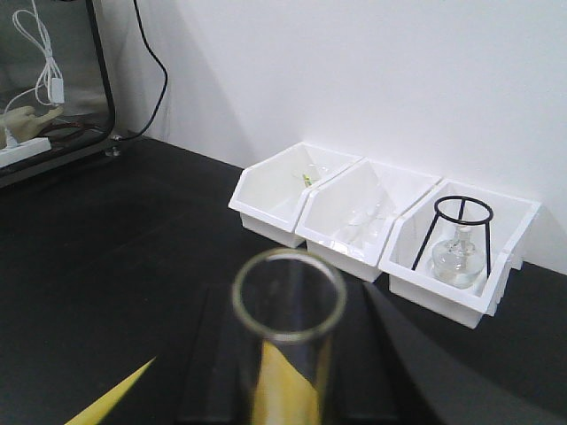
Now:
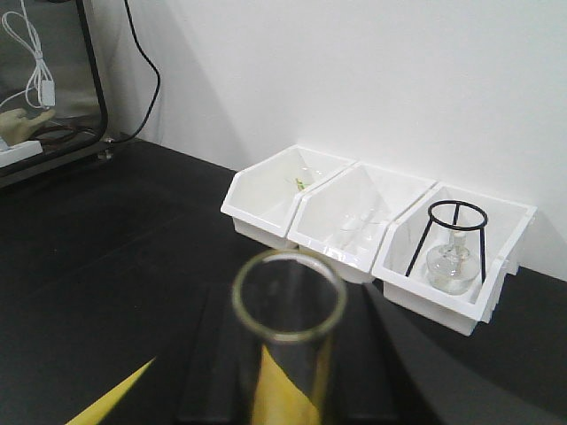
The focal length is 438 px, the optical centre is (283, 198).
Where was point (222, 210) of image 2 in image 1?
[230, 205]
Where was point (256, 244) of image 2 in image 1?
[263, 239]
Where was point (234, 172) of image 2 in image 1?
[241, 169]
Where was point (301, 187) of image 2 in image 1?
[308, 183]
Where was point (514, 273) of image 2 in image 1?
[518, 267]
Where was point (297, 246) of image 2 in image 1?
[304, 241]
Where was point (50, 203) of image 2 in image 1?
[60, 199]
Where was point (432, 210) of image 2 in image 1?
[438, 205]
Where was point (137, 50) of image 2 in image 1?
[145, 47]
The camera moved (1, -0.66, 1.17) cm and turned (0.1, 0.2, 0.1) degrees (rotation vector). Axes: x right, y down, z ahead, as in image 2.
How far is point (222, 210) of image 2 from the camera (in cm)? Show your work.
Match in image 1: (230, 205)
Lens distortion: small
Without the rotation = (230, 205) rotated by (-0.1, -0.2, -0.1) degrees = (228, 206)
Disparity in x = 228 - 222 = 6 px, too small to triangulate
Estimated depth ≈ 81.9 cm
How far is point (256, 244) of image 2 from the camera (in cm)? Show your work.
Match in image 1: (263, 239)
Lens distortion: small
Without the rotation = (263, 239) rotated by (-0.1, -0.2, -0.1) degrees = (262, 240)
Disparity in x = 262 - 256 = 6 px, too small to triangulate
Estimated depth ≈ 81.4 cm
